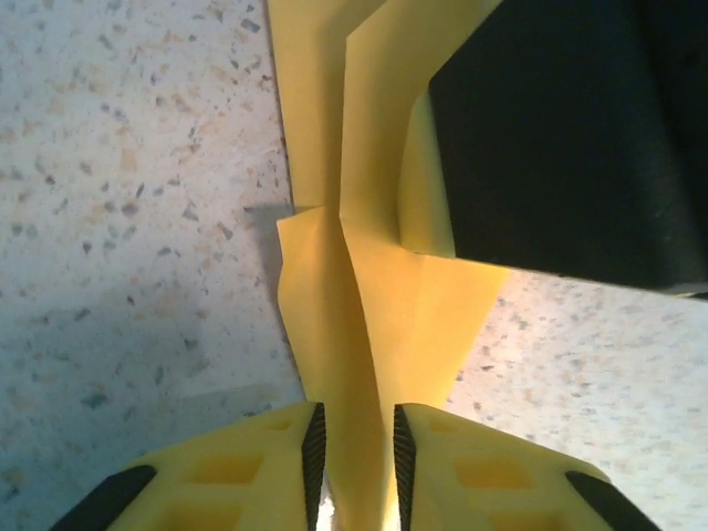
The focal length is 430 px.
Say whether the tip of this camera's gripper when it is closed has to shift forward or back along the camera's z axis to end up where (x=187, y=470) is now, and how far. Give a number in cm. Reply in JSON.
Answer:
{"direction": "back", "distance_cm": 3.1}

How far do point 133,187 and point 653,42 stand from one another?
99mm

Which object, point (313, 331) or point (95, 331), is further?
point (313, 331)

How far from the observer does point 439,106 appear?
0.083 meters

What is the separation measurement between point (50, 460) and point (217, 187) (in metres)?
0.066

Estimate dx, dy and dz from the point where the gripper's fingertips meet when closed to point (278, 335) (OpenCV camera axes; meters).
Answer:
(-0.020, -0.017, 0.013)

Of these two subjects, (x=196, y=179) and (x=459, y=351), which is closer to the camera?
(x=196, y=179)

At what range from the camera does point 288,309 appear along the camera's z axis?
10.7 centimetres

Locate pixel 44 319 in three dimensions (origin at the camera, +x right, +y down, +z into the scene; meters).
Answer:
(-0.062, 0.011, 0.085)

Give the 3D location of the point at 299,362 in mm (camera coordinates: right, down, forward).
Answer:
(-14, 24, 107)

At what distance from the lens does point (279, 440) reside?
71 millimetres

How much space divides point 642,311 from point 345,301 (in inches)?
5.26

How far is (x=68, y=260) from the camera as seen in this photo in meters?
0.088

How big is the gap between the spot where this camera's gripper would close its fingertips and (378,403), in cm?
2.2

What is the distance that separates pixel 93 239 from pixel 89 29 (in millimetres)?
48

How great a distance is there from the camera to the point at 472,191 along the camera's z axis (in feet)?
0.252

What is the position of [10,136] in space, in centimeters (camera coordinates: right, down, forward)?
(-7.0, -2.6, 8.7)

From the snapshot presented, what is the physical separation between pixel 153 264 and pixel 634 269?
0.298 feet

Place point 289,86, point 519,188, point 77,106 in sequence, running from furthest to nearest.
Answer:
1. point 289,86
2. point 77,106
3. point 519,188

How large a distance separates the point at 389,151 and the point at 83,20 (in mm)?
79

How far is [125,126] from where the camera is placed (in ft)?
0.317

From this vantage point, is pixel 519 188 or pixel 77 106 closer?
pixel 519 188

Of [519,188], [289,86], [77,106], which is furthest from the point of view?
[289,86]

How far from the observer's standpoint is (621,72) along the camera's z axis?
5.9cm

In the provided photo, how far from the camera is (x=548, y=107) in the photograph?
0.215 feet

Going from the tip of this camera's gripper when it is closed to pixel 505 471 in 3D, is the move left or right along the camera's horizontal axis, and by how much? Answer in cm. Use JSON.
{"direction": "right", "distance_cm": 2.2}

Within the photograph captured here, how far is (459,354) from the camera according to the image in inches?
5.08
